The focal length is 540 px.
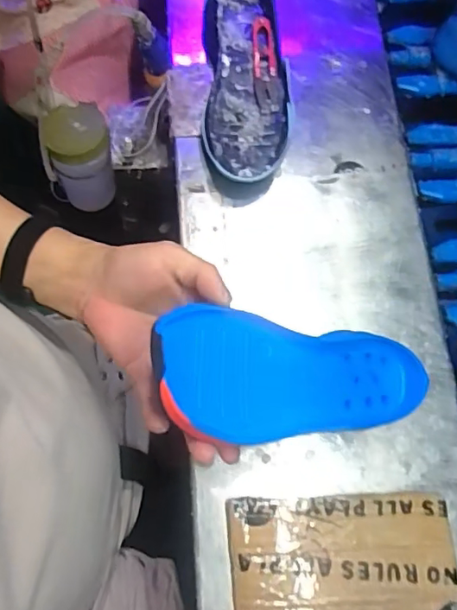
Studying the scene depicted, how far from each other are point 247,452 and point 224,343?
0.442 feet

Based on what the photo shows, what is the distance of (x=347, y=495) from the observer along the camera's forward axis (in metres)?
0.460

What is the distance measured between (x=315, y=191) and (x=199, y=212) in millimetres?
121

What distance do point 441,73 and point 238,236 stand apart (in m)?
0.340

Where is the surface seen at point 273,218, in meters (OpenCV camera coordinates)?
(0.044, -0.088, 0.545)

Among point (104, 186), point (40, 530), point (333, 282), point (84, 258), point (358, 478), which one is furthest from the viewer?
point (104, 186)

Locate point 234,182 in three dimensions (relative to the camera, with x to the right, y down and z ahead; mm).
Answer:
(5, -124, 541)

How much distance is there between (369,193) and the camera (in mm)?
558

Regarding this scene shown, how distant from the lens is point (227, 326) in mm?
386

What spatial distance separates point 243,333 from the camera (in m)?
0.393

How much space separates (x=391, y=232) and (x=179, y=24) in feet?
1.139

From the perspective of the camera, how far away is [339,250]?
0.536 metres

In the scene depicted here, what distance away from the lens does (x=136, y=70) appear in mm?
837

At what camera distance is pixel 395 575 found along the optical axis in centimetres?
44.1

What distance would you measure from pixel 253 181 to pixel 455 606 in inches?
15.71

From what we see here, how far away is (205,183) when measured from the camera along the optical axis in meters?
0.547

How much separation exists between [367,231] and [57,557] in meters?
0.398

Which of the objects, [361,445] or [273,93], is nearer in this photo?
[361,445]

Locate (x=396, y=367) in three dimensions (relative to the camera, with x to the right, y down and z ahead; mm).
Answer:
(140, 52, 468)

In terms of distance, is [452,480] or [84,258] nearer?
[84,258]

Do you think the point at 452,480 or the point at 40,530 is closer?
the point at 40,530

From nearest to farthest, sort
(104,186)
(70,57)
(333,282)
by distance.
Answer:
(333,282)
(104,186)
(70,57)

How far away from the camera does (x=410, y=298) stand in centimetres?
52.7
